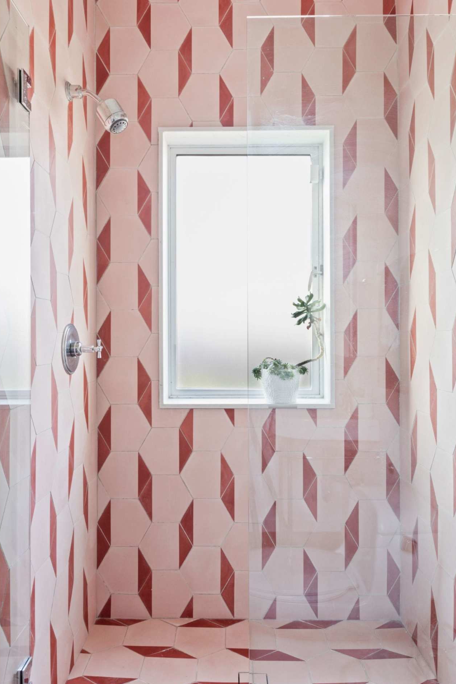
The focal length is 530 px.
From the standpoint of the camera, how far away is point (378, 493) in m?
1.22

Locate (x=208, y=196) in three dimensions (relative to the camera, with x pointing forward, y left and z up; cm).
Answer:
(232, 9, 64)

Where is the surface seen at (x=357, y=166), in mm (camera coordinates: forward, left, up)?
(1205, -291, 396)

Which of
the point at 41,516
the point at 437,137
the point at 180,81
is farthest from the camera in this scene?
the point at 180,81

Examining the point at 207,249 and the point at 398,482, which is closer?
the point at 398,482

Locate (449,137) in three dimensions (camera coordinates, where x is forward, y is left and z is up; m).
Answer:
(1.19, -0.49, 0.45)

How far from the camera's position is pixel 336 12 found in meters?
2.13

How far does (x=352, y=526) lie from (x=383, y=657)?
28 centimetres

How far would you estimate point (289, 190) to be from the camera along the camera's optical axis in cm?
121

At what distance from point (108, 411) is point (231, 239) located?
2.93 ft

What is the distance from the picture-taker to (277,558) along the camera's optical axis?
1238 mm

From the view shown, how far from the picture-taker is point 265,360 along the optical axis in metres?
1.25

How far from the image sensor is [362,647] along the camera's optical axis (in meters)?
1.20

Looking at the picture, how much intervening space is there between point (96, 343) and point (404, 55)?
1390 millimetres

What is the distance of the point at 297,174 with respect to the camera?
122 centimetres

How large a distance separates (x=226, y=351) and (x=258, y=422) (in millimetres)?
1069

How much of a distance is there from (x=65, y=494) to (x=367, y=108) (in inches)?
56.0

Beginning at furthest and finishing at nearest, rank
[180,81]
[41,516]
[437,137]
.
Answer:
[180,81]
[41,516]
[437,137]

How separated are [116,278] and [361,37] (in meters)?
1.31

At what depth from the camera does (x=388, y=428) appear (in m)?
1.22

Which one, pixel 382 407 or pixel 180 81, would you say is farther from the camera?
pixel 180 81

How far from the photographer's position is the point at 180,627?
2.09m
